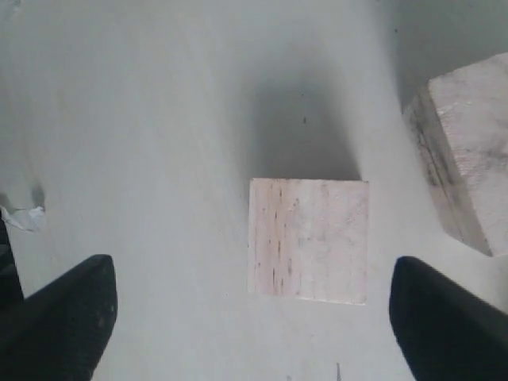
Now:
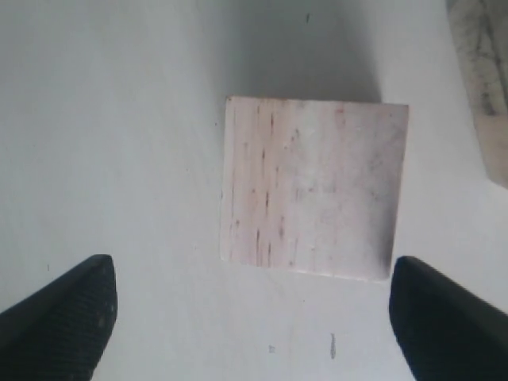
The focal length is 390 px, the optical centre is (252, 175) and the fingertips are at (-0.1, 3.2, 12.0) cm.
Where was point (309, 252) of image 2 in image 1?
[309, 284]
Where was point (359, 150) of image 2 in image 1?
[338, 211]
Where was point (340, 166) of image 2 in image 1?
[327, 222]
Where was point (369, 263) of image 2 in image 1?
[351, 290]
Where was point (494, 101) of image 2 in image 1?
[433, 176]
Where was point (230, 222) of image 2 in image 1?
[254, 264]
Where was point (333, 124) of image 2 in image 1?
[320, 194]
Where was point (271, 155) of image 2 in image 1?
[281, 216]
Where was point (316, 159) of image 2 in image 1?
[311, 218]
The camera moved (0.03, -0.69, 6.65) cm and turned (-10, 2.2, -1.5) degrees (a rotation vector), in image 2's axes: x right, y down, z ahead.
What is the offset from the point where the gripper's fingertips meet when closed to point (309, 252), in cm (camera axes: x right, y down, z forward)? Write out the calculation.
Same point in image 1: (309, 284)
Lens distortion: small
Corrected for the turn = (309, 284) rotated by (10, -2.2, 1.5) degrees = (290, 214)
Disparity in y = 214 - 252 = -38 px
Pixels from centre = 214 - 175 = 39 px
Depth = (focal length * move down - pixels from centre * move ahead) / disparity = (390 * (-0.69) - 39 * 6.65) / (-38) = (-269.1 - 259.35) / (-38) = -528.45 / (-38) = 13.9 cm
Right of the camera = (x - centre x) * depth / focal length = (309 - 252) * 13.9 / 390 = 2.0 cm
Down from the camera = (y - centre y) * depth / focal length = (252 - 175) * 13.9 / 390 = 2.7 cm
From the fingertips = (right, down, depth) - fingertips = (2.0, 2.7, 13.9) - (-0.1, 3.2, 12.0) = (2.1, -0.5, 1.9) cm
Would the fingertips close on that exact spot? no
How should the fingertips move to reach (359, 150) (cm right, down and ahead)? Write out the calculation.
Same point in image 1: (338, 211)
Lens distortion: small
Corrected for the turn = (338, 211) rotated by (10, -2.2, 1.5) degrees = (322, 145)
Disparity in x = 322 - 359 = -37 px
Pixels from centre = 322 - 252 = 70 px
Depth = (focal length * move right - pixels from centre * move ahead) / disparity = (390 * 0.03 - 70 * 6.65) / (-37) = (11.7 - 465.5) / (-37) = -453.8 / (-37) = 12.3 cm
Right of the camera = (x - centre x) * depth / focal length = (359 - 252) * 12.3 / 390 = 3.4 cm
Down from the camera = (y - centre y) * depth / focal length = (150 - 175) * 12.3 / 390 = -0.8 cm
From the fingertips = (right, down, depth) - fingertips = (3.4, -0.8, 12.3) - (-0.1, 3.2, 12.0) = (3.5, -4.0, 0.3) cm
Would the fingertips close on that exact spot? no
